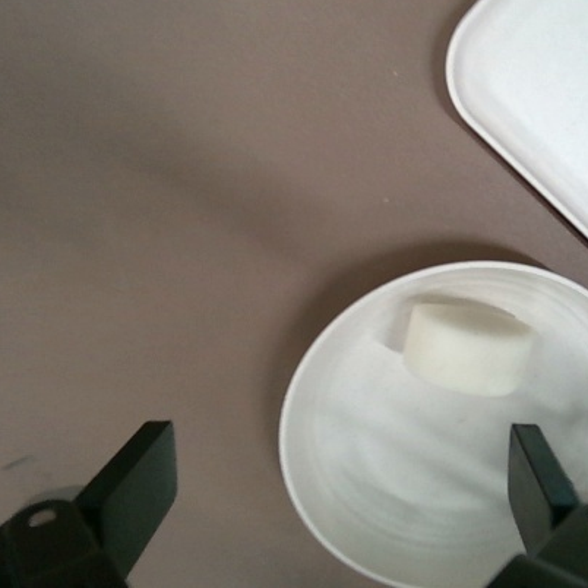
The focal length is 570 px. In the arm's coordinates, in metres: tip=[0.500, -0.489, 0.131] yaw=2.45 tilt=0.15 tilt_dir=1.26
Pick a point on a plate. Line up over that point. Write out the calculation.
Plate: pixel (394, 460)
Going straight down, the gripper lands at: (342, 321)
Offset right in the picture ≈ 0.027 m
Offset up in the picture ≈ -0.095 m
Picture right, in the arm's axes = (cos(yaw), sin(yaw)) = (cos(2.45), sin(2.45)) = (-0.770, 0.638)
Picture up, in the arm's axes = (-sin(yaw), cos(yaw)) = (-0.638, -0.770)
Move = offset right × picture right + offset up × picture up = 0.027 × (-0.770, 0.638) + (-0.095) × (-0.638, -0.770) = (0.040, 0.090) m
New position = tip + move = (0.500, -0.489) + (0.040, 0.090) = (0.540, -0.399) m
Distance to move = √(0.040² + 0.090²) = 0.098 m
Lined up already (within 0.02 m)? 0.098 ≥ 0.02, so no
